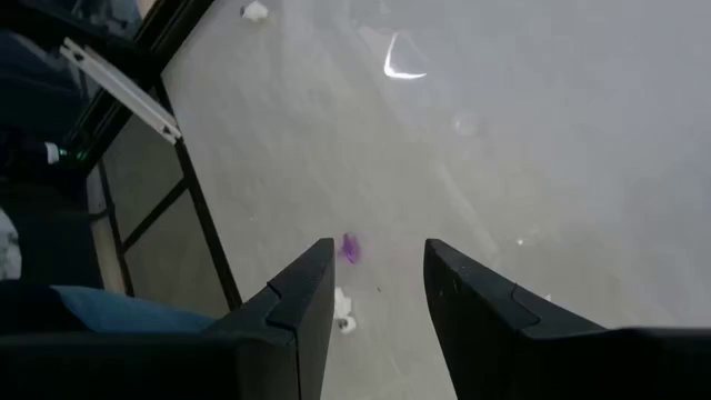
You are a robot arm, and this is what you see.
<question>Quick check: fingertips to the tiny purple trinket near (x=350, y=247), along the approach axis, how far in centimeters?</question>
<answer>16.3</answer>
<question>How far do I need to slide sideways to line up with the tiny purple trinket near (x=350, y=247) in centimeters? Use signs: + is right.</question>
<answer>-1.3</answer>
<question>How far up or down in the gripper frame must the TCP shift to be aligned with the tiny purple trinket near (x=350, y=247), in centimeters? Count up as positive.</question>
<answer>-8.3</answer>
